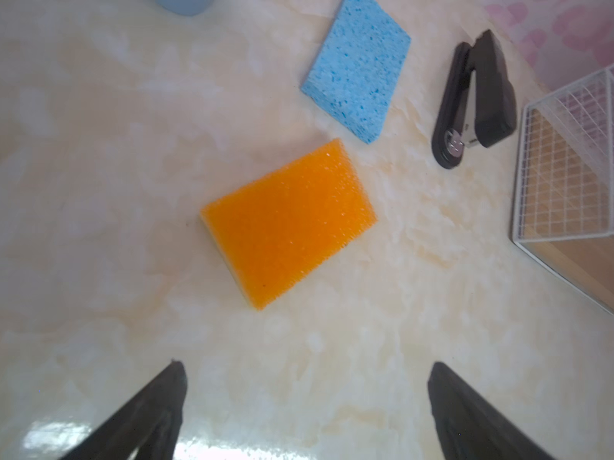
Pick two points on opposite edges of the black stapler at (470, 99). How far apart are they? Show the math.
Physical size ≈ 7.6 cm
Opposite edges: (444, 93), (516, 111)
Apparent size = √((516 - 444)² + (111 - 93)²) = 74 px
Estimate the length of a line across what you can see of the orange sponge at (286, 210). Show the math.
Physical size ≈ 6.8 cm
Opposite edges: (268, 174), (316, 267)
Apparent size = √((316 - 268)² + (267 - 174)²) = 105 px
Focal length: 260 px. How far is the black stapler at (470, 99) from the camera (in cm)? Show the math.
Distance = focal length · physical size / apparent size = 260 · 7.6 / 74 = 26.7 cm
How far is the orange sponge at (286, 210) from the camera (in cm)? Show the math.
Distance = focal length · physical size / apparent size = 260 · 6.8 / 105 = 16.8 cm
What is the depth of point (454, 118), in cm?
27.9
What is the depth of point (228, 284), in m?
0.17
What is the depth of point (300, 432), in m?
0.18
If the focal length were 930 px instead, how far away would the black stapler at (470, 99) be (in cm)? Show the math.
Distance = focal length · physical size / apparent size = 930 · 7.6 / 74 = 95.5 cm
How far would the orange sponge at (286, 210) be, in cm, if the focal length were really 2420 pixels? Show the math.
Distance = focal length · physical size / apparent size = 2420 · 6.8 / 105 = 156.7 cm
